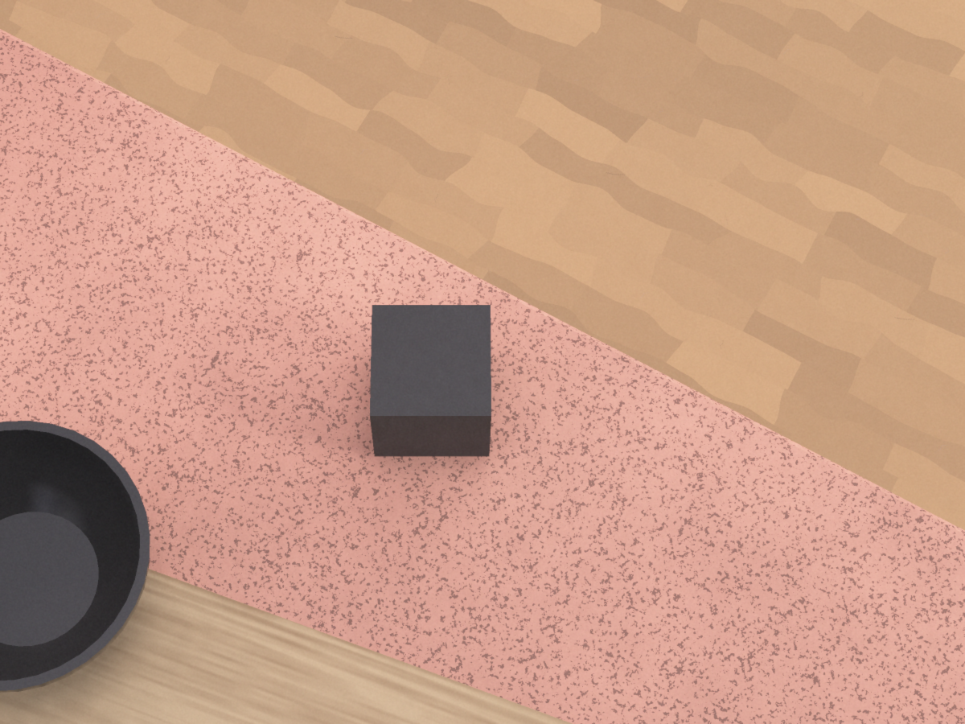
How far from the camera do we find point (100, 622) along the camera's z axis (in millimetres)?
583

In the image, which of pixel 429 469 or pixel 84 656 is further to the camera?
pixel 429 469

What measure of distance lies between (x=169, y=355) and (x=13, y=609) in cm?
9.8

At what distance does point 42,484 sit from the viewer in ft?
1.970

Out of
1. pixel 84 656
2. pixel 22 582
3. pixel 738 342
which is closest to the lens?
pixel 84 656

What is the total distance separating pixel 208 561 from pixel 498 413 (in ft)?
0.348

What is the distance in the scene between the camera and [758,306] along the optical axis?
1.586 metres

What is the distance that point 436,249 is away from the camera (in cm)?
160.2

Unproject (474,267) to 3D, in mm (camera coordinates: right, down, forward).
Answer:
(-6, -80, 1596)

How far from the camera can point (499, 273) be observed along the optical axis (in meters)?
1.594

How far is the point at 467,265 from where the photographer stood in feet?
5.239

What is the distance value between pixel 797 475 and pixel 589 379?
0.075 meters

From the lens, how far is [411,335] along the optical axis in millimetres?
592

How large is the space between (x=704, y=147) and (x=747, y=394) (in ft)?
0.761

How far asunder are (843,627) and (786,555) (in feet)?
0.094

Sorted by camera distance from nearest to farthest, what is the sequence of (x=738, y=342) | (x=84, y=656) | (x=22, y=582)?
(x=84, y=656), (x=22, y=582), (x=738, y=342)

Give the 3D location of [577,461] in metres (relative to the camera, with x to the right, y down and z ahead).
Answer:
(0.031, 0.032, 0.617)

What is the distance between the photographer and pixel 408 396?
23.01 inches

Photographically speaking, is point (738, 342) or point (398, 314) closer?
point (398, 314)

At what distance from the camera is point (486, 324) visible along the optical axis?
59.4 centimetres

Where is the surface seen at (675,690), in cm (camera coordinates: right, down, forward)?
(6.0, 10.2, 58.9)

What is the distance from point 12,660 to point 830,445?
105.0cm

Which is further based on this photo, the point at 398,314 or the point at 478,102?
the point at 478,102
